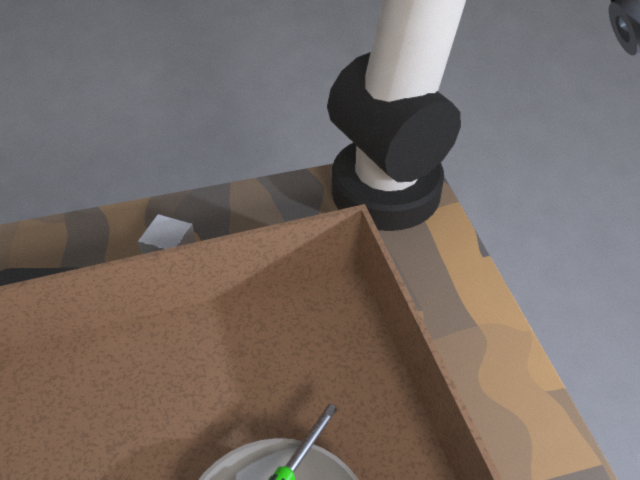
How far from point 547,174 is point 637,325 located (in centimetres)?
49.4

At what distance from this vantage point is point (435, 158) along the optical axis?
0.632 metres

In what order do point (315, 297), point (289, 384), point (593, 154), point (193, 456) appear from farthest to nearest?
point (593, 154)
point (315, 297)
point (289, 384)
point (193, 456)

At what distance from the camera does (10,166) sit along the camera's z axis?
1.865 meters

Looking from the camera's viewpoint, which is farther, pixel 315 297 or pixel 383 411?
pixel 315 297

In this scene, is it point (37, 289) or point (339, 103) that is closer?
point (37, 289)

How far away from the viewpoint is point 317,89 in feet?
6.857

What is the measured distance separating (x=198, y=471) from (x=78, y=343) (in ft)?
0.526

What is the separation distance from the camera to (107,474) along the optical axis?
50.6 cm

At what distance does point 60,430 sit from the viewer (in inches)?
20.84

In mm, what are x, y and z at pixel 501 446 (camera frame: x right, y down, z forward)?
(137, 156, 522)

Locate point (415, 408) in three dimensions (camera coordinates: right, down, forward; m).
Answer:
(0.075, 0.132, 0.540)

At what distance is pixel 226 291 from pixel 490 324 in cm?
23.2

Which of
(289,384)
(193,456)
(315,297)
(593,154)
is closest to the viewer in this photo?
(193,456)

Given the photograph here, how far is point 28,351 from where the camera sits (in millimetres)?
578

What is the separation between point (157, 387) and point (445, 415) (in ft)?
0.750

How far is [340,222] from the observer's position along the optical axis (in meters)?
0.590

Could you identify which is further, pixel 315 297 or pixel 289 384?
pixel 315 297

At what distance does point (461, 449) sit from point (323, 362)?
5.51 inches

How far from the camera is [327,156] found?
188.4 cm

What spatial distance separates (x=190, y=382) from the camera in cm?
55.7

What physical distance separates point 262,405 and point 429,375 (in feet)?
0.440

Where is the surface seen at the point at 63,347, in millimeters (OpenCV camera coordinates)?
(-216, 90, 580)
